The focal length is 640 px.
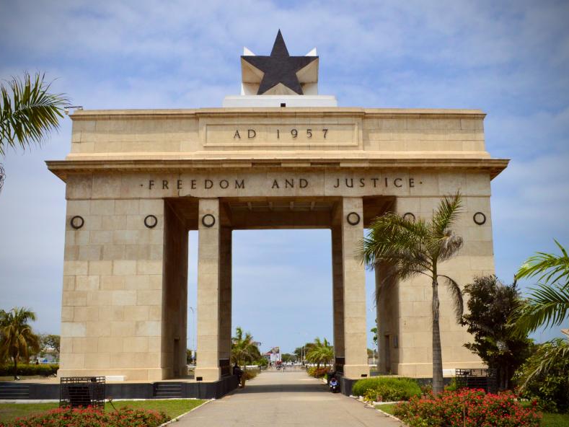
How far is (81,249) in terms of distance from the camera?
3324 centimetres

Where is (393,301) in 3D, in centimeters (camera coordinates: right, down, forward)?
(595, 479, 3495)

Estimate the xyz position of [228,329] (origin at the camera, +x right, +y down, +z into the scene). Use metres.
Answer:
(-3.68, 7.62, 41.76)

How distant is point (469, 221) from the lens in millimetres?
33698

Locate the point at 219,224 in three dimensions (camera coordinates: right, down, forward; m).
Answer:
(-3.46, 0.59, 33.98)

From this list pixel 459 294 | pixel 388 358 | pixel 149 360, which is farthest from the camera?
pixel 388 358

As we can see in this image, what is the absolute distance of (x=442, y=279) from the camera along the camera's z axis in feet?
109

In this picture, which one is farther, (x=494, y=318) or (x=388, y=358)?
(x=388, y=358)

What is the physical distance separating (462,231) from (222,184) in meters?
12.9

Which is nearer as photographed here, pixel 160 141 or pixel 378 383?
pixel 378 383

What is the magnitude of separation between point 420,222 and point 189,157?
15013mm

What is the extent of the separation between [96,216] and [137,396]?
31.8ft

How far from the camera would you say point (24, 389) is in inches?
1166

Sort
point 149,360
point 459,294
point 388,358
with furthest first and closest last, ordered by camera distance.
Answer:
1. point 388,358
2. point 149,360
3. point 459,294

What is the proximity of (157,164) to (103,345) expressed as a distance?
378 inches

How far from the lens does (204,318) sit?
3260 centimetres

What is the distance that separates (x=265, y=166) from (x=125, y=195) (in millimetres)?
7561

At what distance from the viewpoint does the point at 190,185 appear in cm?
3375

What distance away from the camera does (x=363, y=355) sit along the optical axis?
32.1 m

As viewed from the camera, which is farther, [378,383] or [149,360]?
[149,360]

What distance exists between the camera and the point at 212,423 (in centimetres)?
1919

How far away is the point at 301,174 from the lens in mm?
34007

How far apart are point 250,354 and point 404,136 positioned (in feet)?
123
